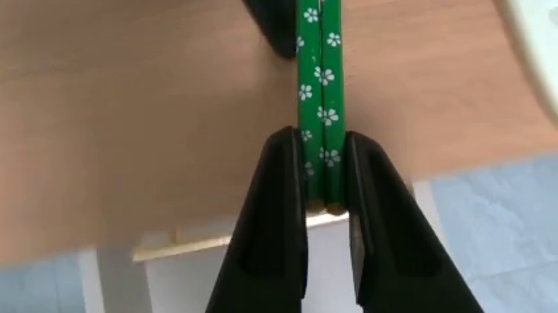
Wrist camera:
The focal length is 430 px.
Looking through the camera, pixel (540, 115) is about 16.3 centimetres away.
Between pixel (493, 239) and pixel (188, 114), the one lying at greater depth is pixel (493, 239).
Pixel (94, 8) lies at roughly 17.3 centimetres from the camera.
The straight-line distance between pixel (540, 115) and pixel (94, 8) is 17.9 centimetres.
